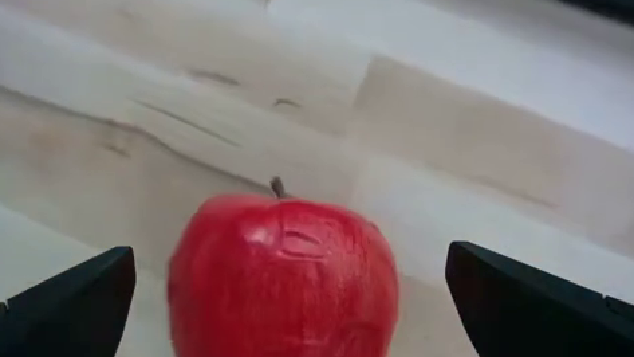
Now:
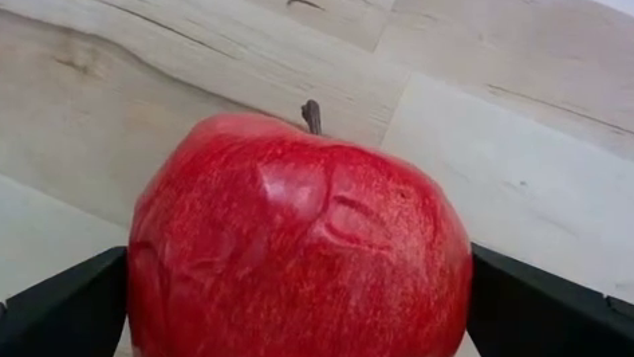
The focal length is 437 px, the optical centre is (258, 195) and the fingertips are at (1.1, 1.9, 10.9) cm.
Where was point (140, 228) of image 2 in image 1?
[173, 275]
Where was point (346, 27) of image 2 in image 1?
[318, 120]
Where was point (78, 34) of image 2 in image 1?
[118, 126]
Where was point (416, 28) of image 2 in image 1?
[371, 121]
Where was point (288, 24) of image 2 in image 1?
[275, 119]
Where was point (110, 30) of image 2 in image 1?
[142, 122]
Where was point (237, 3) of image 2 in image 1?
[238, 103]
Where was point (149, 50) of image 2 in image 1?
[170, 137]
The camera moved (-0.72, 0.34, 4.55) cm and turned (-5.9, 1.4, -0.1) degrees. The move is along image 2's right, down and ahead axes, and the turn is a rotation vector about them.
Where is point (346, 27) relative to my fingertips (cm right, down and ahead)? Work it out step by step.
Same point in image 1: (318, 120)
Lens distortion: small
Corrected for the turn = (318, 120) rotated by (5.9, -1.4, 0.1) degrees = (309, 73)
Parallax in y = 73 - 27 = 46 px
Pixels from centre = 73 - 195 = -122 px
Depth = (focal length * move down - pixels from centre * move ahead) / parallax = (437 * 0.34 - (-122) * 4.55) / 46 = (148.58 - (-555.1)) / 46 = 703.68 / 46 = 15.3 cm
Right of the camera = (x - centre x) * depth / focal length = (346 - 258) * 15.3 / 437 = 3.1 cm
Down from the camera = (y - centre y) * depth / focal length = (27 - 195) * 15.3 / 437 = -5.9 cm
Offset = (right, down, depth) - fingertips = (3.1, -5.9, 15.3) - (1.1, 1.9, 10.9) = (2.0, -7.8, 4.4) cm
Between the fingers? no
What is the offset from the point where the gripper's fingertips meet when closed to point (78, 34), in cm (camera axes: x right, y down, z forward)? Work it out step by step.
Same point in image 1: (118, 126)
Lens distortion: small
Corrected for the turn = (118, 126) rotated by (5.9, -1.4, 0.1) degrees = (103, 78)
Parallax in y = 78 - 34 = 44 px
Pixels from centre = 78 - 195 = -117 px
Depth = (focal length * move down - pixels from centre * move ahead) / parallax = (437 * 0.34 - (-117) * 4.55) / 44 = (148.58 - (-532.35)) / 44 = 680.93 / 44 = 15.5 cm
Right of the camera = (x - centre x) * depth / focal length = (78 - 258) * 15.5 / 437 = -6.4 cm
Down from the camera = (y - centre y) * depth / focal length = (34 - 195) * 15.5 / 437 = -5.7 cm
Offset = (right, down, depth) - fingertips = (-6.4, -5.7, 15.5) - (1.1, 1.9, 10.9) = (-7.5, -7.6, 4.6) cm
Between the fingers? no
